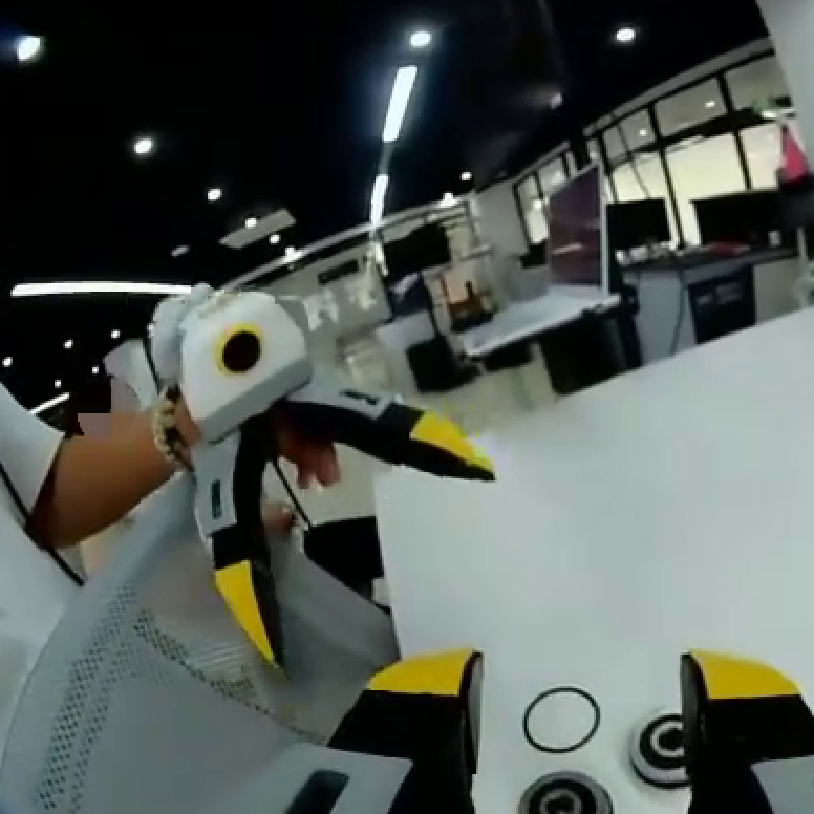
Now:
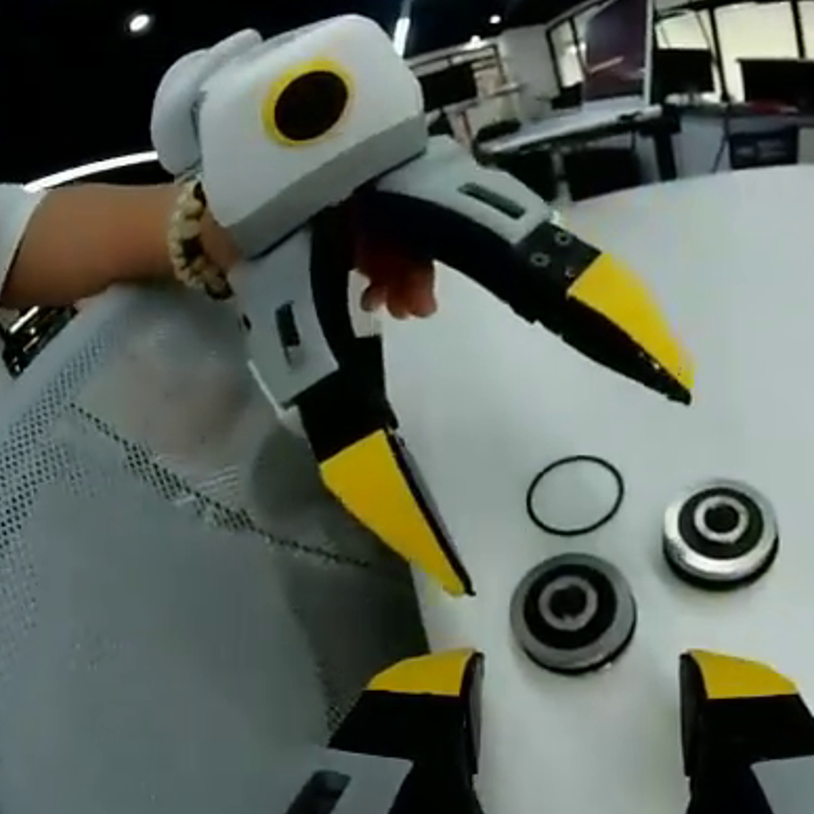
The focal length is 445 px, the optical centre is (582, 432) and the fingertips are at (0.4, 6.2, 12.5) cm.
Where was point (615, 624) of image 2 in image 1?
out of view
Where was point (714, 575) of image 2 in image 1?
[671, 780]
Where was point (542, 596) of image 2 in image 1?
[541, 803]
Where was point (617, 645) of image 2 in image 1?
out of view
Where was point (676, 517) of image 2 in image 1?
[639, 738]
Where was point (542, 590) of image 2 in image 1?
[540, 799]
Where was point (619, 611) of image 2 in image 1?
[599, 812]
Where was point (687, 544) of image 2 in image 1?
[647, 760]
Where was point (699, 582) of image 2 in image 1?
[661, 784]
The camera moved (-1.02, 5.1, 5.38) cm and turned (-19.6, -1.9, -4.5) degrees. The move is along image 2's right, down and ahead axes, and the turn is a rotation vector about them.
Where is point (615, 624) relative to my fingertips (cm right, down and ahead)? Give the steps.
Same point in image 1: out of view, so can't triangulate
Depth ≈ 13.3 cm
Right of the camera ≈ 1.1 cm
Down from the camera ≈ 6.2 cm
From the fingertips = (right, down, depth) - fingertips = (1.1, 6.2, 13.3) - (0.4, 6.2, 12.5) = (0.7, 0.0, 0.8) cm
Is that point where the fingertips would close? maybe
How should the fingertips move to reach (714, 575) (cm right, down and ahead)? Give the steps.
Same point in image 1: (671, 780)
Lens distortion: too large to triangulate
Depth ≈ 14.0 cm
Right of the camera ≈ 4.4 cm
Down from the camera ≈ 4.9 cm
From the fingertips = (right, down, depth) - fingertips = (4.4, 4.9, 14.0) - (0.4, 6.2, 12.5) = (4.0, -1.3, 1.5) cm
Is that point where the fingertips would close? maybe
